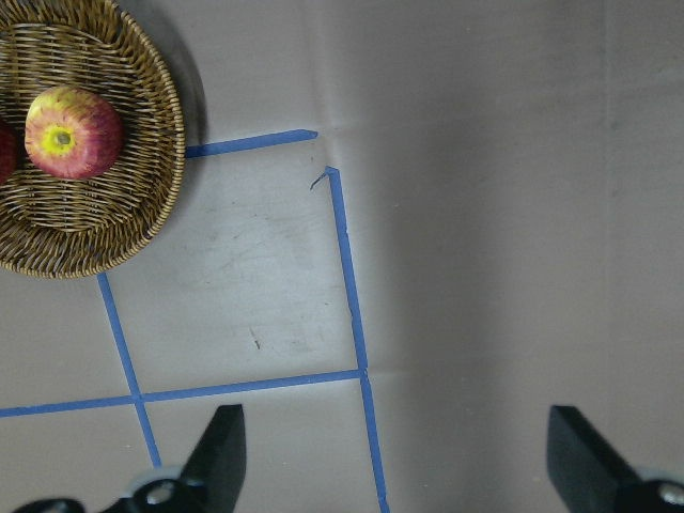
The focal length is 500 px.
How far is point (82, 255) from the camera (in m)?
0.450
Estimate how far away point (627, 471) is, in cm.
10.4
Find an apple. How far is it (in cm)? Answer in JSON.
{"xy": [75, 128], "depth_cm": 37.8}
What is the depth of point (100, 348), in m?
0.507
